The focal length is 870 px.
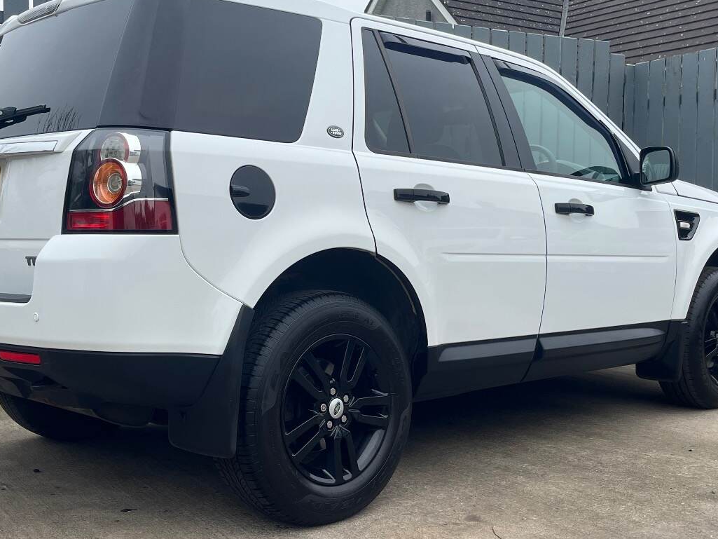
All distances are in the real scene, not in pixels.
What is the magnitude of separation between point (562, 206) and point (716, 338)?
1710 millimetres

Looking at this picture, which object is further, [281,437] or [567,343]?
[567,343]

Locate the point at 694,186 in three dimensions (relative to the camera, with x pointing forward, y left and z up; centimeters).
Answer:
(492, -186, 46)

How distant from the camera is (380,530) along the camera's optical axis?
296cm

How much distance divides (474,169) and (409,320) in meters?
0.68

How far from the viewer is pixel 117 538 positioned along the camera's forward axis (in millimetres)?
2844

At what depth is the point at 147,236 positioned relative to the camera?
2.44 meters

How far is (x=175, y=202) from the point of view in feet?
8.15

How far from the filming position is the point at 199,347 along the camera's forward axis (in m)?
2.53

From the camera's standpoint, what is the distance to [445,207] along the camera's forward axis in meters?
3.32

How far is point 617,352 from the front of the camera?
423 cm

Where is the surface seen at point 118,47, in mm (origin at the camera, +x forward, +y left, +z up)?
(2634, 736, 680)

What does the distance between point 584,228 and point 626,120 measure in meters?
4.36

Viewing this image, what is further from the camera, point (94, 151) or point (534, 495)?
point (534, 495)

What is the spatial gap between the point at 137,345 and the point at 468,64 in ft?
6.64

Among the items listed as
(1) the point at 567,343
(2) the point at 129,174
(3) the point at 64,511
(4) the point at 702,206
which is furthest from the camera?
(4) the point at 702,206

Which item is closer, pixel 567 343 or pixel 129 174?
pixel 129 174

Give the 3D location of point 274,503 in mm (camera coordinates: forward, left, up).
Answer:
(2799, 271, -752)

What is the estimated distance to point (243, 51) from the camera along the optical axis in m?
2.85

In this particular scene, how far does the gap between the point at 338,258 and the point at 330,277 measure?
3.6 inches

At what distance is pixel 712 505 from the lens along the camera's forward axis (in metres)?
3.27

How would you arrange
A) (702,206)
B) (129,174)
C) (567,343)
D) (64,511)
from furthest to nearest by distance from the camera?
(702,206)
(567,343)
(64,511)
(129,174)

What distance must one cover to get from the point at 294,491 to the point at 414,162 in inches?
50.4
